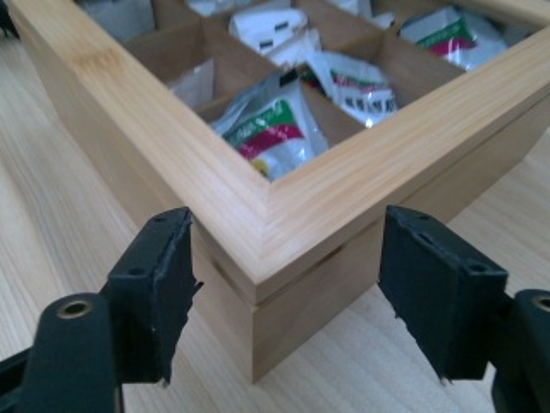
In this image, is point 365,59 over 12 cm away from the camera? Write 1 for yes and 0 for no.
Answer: 1
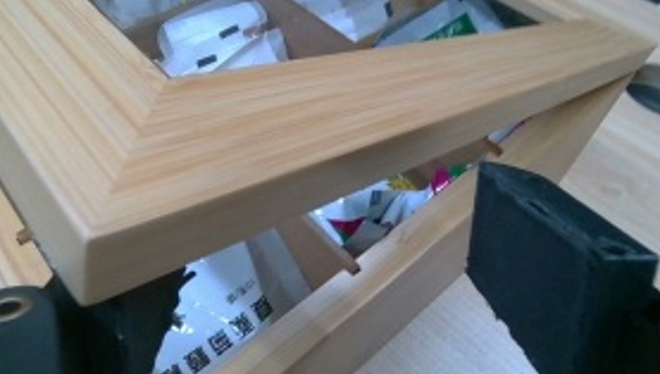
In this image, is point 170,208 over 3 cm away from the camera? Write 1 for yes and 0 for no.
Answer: 1
